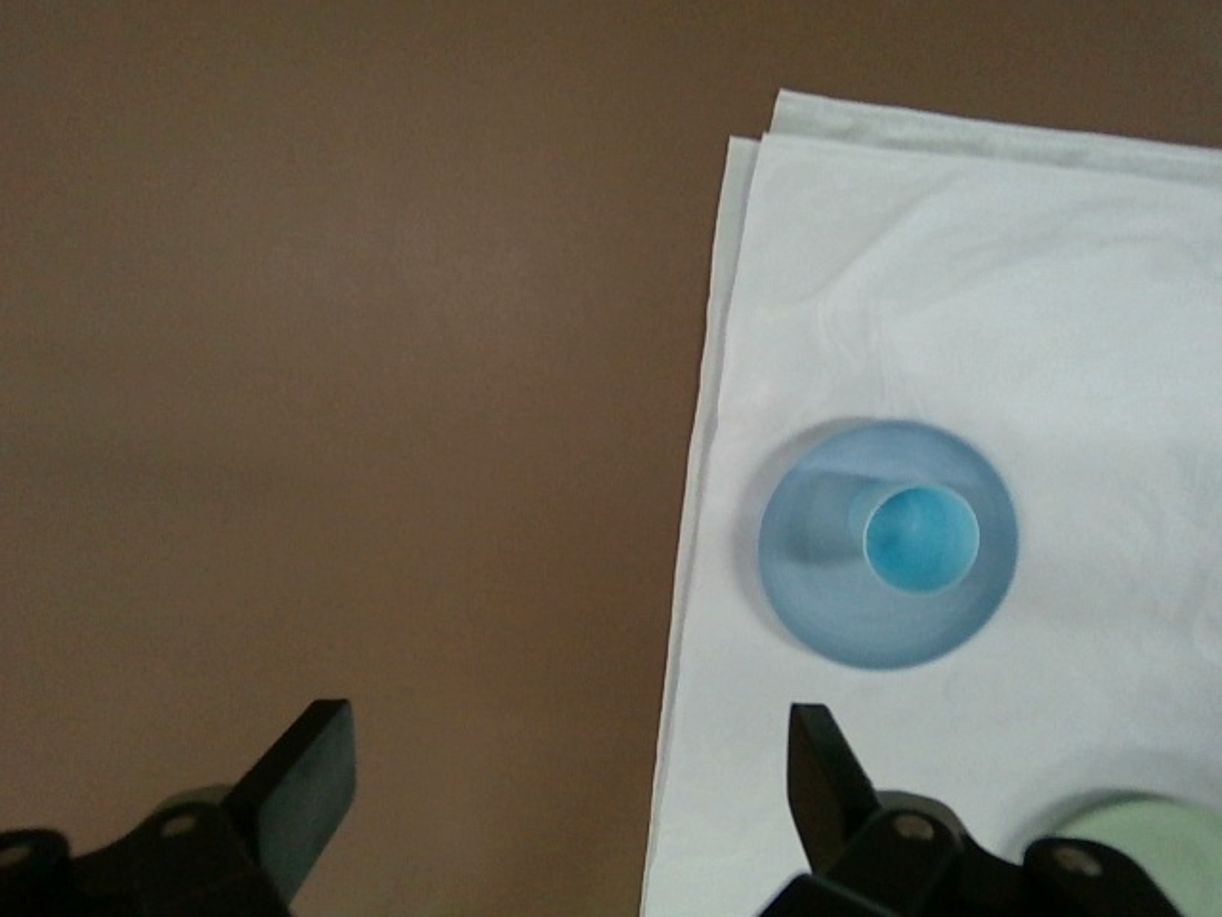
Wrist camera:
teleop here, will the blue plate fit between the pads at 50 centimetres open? yes
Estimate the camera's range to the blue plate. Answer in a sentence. From the viewpoint of this photo, the blue plate is 58.5 centimetres away.
